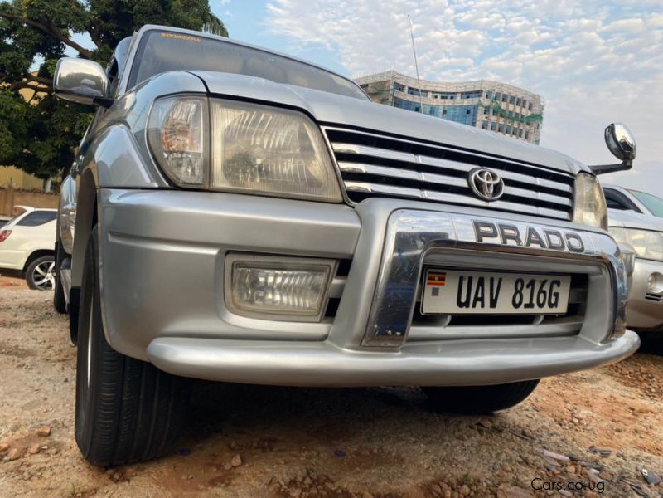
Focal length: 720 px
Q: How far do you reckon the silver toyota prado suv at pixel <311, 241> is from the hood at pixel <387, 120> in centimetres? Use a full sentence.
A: From the silver toyota prado suv at pixel <311, 241> to the hood at pixel <387, 120> it is 53 cm.
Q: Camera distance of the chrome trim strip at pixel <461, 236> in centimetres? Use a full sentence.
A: The chrome trim strip at pixel <461, 236> sits 205 cm from the camera.
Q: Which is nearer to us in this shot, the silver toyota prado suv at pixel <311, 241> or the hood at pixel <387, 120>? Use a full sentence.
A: From the camera's viewpoint, the closer of the silver toyota prado suv at pixel <311, 241> and the hood at pixel <387, 120> is the silver toyota prado suv.
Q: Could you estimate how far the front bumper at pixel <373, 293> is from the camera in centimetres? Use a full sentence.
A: In camera coordinates, the front bumper at pixel <373, 293> has a depth of 195 cm.
